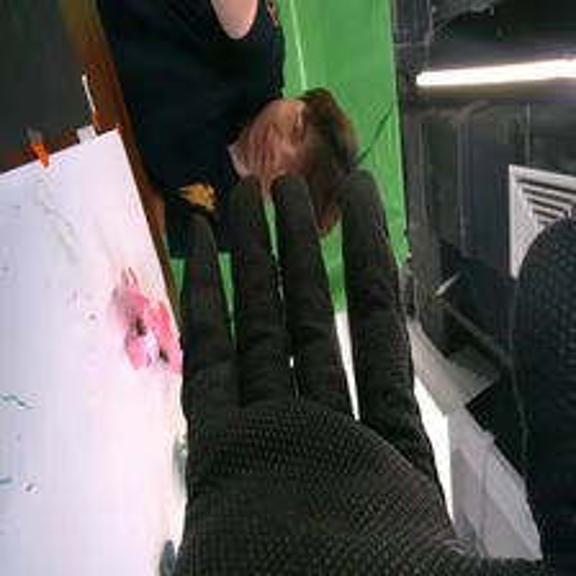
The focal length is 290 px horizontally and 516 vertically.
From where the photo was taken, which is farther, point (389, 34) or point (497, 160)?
point (497, 160)

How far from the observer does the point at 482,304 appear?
2.709 metres

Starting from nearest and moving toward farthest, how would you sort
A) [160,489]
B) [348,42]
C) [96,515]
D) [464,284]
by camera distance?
[96,515]
[160,489]
[348,42]
[464,284]

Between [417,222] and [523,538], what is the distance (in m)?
1.790

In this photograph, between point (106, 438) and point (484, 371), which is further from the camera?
point (484, 371)

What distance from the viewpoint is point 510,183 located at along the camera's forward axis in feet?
6.614

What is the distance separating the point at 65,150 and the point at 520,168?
2.446m

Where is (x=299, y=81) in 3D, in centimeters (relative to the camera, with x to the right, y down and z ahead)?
(4.1, -54.1, 135.8)

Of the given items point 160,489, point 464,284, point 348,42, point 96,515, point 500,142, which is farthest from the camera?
point 464,284

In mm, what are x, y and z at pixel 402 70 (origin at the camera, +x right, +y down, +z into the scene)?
(1067, -1159, 2762)

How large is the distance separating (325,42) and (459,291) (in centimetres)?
231.1

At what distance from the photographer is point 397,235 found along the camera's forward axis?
155.7 centimetres

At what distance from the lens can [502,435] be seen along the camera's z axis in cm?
274.7

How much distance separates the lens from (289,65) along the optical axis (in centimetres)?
134.2

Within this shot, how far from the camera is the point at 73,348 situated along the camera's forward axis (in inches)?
9.01

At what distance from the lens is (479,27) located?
6.665 ft

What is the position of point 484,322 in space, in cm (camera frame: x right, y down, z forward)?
(183.9, 19.4, 273.5)

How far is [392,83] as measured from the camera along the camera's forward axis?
1.431 m

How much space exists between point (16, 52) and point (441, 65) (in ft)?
9.004

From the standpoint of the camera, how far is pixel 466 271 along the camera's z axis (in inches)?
109.43

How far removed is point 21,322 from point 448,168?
9.203 feet

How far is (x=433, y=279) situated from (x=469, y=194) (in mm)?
805

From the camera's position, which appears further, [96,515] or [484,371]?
[484,371]
